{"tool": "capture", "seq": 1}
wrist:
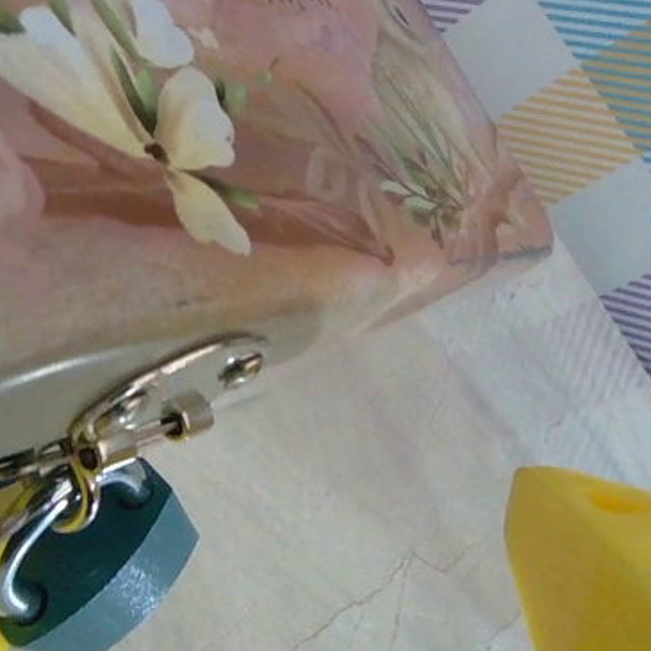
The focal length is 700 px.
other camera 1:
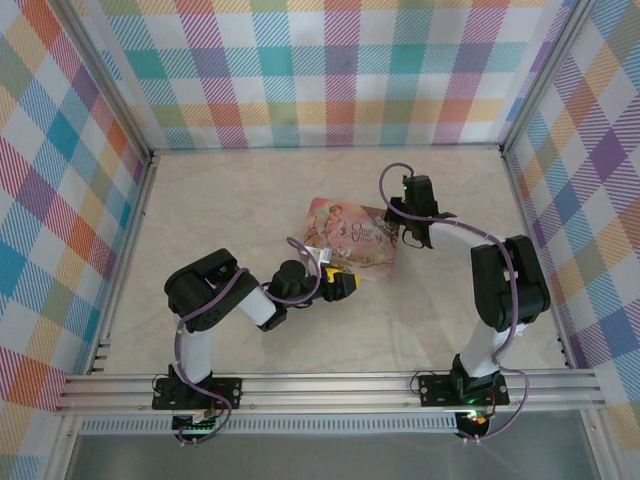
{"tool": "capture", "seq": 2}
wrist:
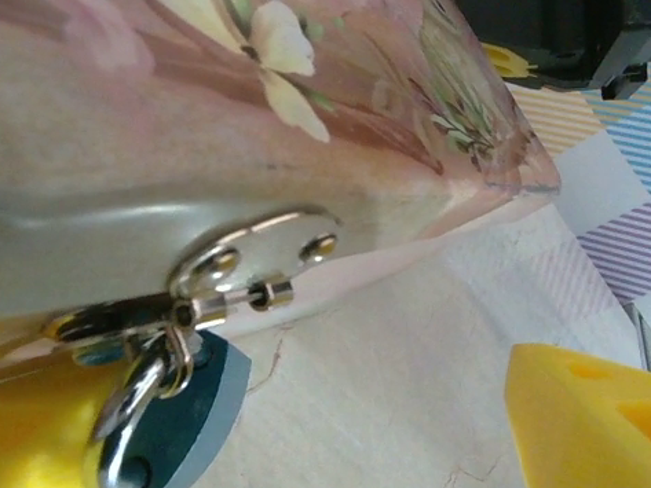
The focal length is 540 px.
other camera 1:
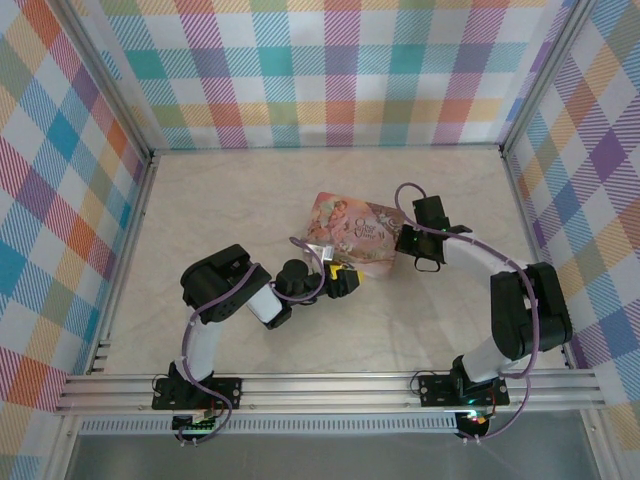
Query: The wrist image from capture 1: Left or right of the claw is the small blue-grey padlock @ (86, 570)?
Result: left
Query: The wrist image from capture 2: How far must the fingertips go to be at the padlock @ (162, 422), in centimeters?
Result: 2.8
